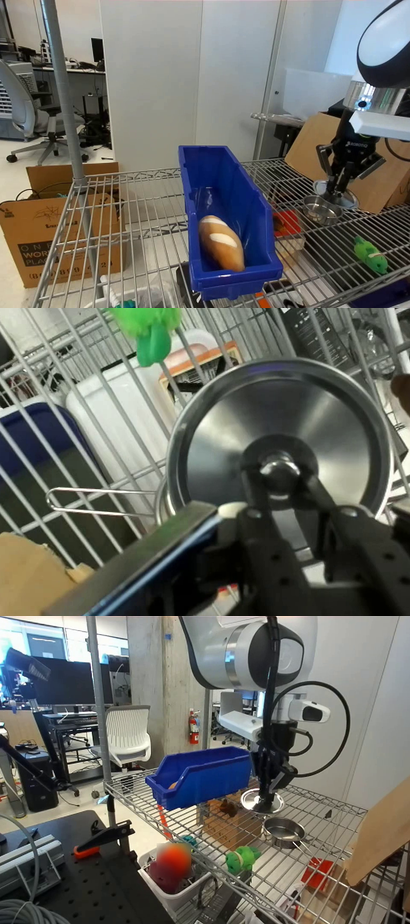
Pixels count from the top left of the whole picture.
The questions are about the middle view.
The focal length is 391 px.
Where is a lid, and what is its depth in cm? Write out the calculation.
Position in the image: (214, 440)
Opposite edges: (172, 433), (387, 436)
Apparent span = √((387 − 172)² + (436 − 433)²) = 215 px
Real span ≈ 10.1 cm
Distance from the camera = focal length × real span / apparent span = 391 × 10.1 / 215 = 18.4 cm
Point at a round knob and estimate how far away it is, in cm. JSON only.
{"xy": [280, 469], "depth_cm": 17.0}
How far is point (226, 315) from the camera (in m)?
0.869
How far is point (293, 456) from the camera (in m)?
0.179
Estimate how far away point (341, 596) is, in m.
0.092
